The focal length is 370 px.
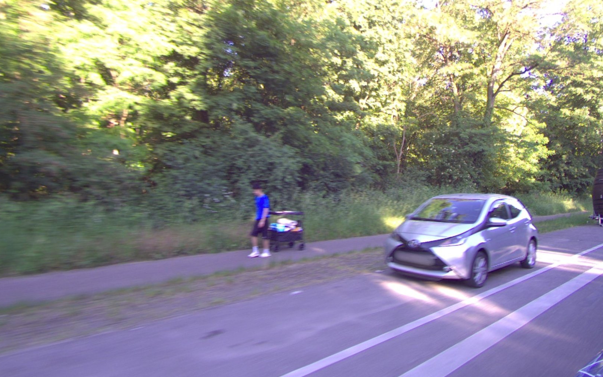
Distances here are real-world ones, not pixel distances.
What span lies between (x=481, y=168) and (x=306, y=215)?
17.1 metres

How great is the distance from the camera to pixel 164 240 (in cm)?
835

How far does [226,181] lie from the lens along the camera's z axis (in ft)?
37.6

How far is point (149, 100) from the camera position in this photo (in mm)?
11449

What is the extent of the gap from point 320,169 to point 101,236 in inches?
322

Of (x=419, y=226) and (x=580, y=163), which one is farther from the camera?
(x=580, y=163)

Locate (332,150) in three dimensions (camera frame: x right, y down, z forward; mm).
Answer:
(1130, -1320, 13364)

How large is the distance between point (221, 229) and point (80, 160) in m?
3.85

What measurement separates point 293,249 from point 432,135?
1932 cm

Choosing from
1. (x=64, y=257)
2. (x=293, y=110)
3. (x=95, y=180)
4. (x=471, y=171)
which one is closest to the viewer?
(x=64, y=257)

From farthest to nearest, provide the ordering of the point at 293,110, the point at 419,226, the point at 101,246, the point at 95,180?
the point at 293,110 > the point at 95,180 > the point at 101,246 > the point at 419,226

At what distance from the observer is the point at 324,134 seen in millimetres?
15710

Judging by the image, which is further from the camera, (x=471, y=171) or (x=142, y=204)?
(x=471, y=171)

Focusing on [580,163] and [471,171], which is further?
[580,163]

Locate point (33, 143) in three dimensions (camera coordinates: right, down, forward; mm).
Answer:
(-6168, -997, 8354)

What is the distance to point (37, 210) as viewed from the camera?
7.84 metres

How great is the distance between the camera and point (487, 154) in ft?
83.5

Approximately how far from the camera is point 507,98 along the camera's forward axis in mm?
28916

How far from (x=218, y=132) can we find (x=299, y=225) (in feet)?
16.9

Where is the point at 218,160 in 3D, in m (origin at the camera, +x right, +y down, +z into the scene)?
(-2.51, -0.82, 11.13)

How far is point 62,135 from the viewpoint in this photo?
9156mm

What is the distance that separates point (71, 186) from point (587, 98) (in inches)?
1714

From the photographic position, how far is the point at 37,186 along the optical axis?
876 centimetres
